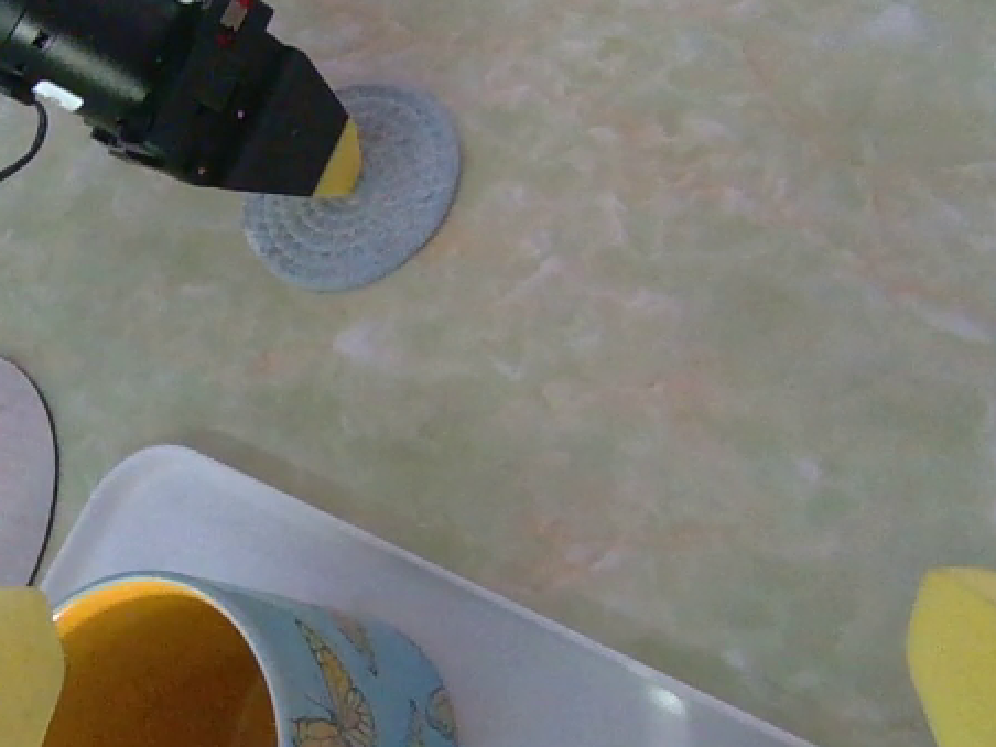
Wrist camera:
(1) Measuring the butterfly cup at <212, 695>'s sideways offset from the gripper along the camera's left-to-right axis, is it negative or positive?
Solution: negative
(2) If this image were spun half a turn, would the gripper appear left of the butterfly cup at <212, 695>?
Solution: yes
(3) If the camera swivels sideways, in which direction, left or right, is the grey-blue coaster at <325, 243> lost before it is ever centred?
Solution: right
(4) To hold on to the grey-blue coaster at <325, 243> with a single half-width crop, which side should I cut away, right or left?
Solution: right
